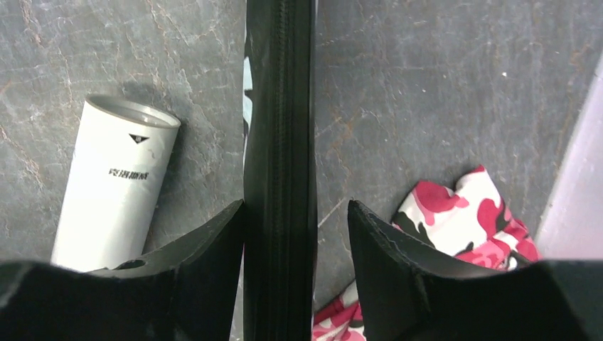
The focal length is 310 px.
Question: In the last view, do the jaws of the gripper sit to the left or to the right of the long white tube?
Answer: right

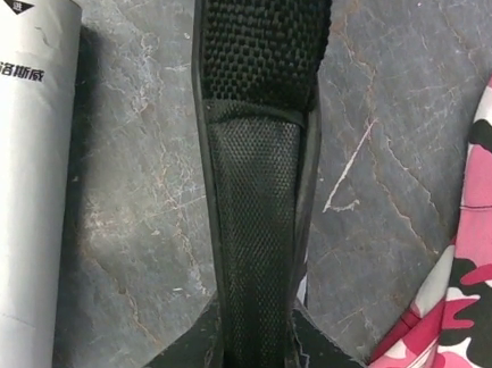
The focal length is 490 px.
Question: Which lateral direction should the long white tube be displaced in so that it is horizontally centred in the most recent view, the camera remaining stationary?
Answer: right

